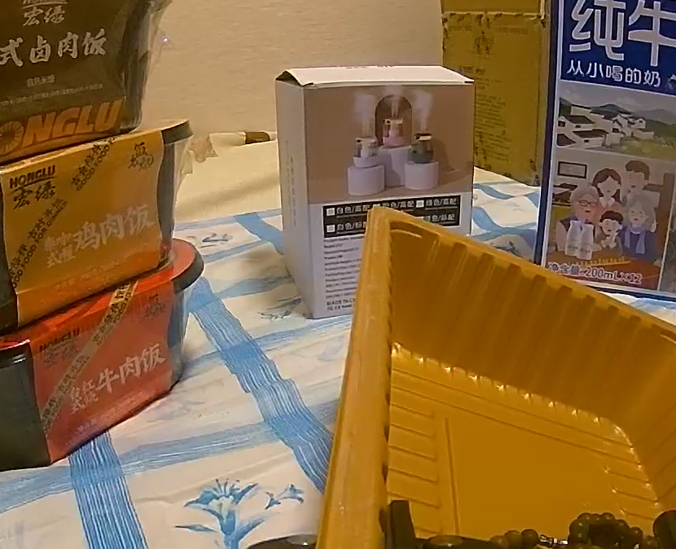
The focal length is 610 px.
For this image, determine the depth of the spot at x=528, y=268.
a: 32 millimetres
b: 69 millimetres
c: 317 millimetres
d: 148 millimetres
c: 317 millimetres

Tell me the distance from the camera to the spot at x=385, y=300.
a: 140 millimetres
b: 218 millimetres
c: 57 millimetres
d: 89 millimetres
b: 218 millimetres

Does the spot at x=89, y=289 sit beyond the 530 millimetres mark from the camera?
a: No
b: Yes
a: No

Identify the one closer to the camera: the spot at x=33, y=388 or the spot at x=182, y=62.
a: the spot at x=182, y=62
b: the spot at x=33, y=388
b: the spot at x=33, y=388

Estimate the distance from the camera to the spot at x=128, y=33.
a: 628 millimetres
b: 309 millimetres
c: 1274 millimetres
b: 309 millimetres

Where along the depth axis is the spot at x=46, y=510, counting from the camera?
a: 716 millimetres
b: 274 millimetres
c: 170 millimetres
d: 443 millimetres
b: 274 millimetres

